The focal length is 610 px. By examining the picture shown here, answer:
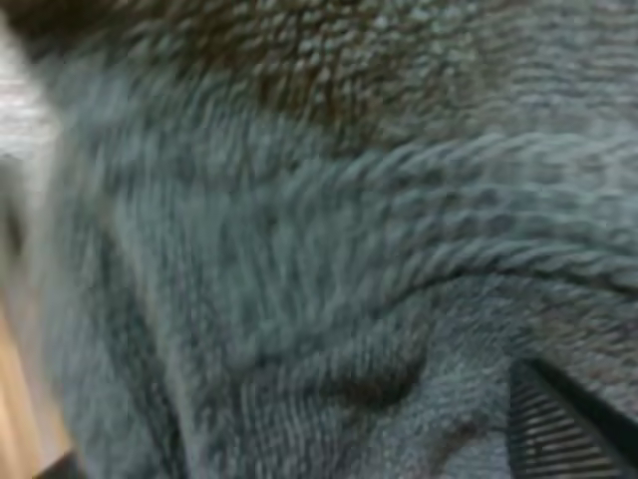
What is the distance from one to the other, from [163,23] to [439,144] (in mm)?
45

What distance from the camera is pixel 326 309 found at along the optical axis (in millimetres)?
103

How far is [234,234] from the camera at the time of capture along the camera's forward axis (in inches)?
3.83

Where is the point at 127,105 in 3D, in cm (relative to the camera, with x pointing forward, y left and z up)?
(9.0, 3.0, 2.1)

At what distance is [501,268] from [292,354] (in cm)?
3.8

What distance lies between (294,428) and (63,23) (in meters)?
0.07

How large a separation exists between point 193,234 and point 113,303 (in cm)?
1.7

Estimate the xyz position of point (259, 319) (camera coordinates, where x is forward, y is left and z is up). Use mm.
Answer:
(101, 12, -12)

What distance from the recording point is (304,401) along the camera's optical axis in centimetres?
10.8

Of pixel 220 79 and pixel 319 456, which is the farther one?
pixel 319 456

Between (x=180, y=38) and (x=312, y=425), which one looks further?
(x=312, y=425)

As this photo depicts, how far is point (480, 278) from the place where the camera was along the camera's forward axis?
0.10m

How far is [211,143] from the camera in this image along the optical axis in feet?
0.30

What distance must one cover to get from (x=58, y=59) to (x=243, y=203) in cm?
3.3

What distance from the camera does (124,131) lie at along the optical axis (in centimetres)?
9.0

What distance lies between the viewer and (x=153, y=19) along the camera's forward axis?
3.39 inches

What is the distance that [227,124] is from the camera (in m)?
0.09

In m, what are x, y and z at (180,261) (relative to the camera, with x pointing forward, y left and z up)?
(0.097, 0.024, -0.002)

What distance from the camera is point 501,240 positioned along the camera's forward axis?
0.330 ft
